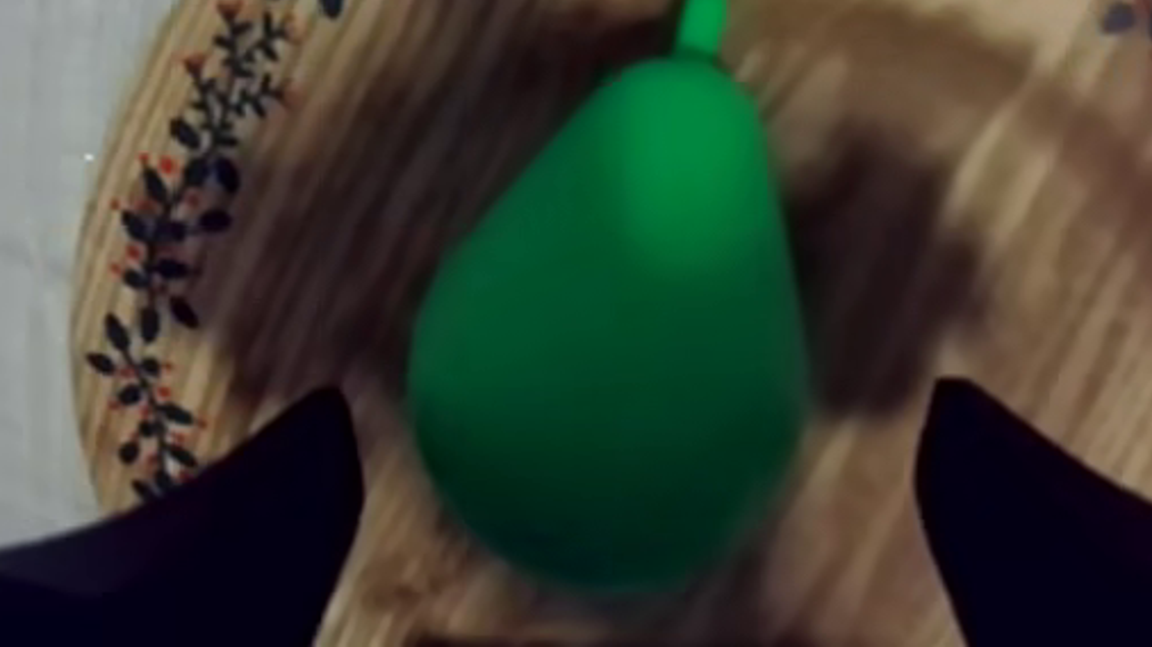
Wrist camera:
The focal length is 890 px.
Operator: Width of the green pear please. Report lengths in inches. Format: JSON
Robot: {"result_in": 2.7}
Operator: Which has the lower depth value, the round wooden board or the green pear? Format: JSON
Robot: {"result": "green pear"}
